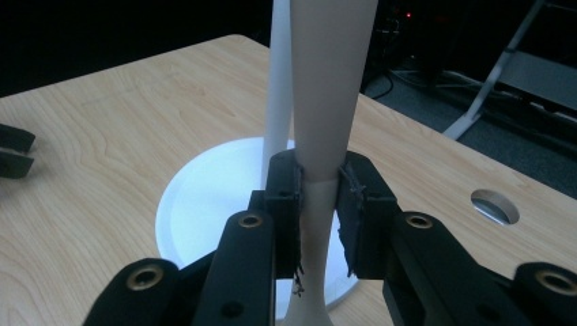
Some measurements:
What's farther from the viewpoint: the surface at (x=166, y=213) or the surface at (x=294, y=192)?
The surface at (x=166, y=213).
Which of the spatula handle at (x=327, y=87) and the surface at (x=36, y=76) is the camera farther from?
The surface at (x=36, y=76).
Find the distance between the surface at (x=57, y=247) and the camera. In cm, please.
25.8cm.
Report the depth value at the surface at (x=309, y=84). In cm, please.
7.2cm.
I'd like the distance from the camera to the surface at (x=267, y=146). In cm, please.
24.1cm.
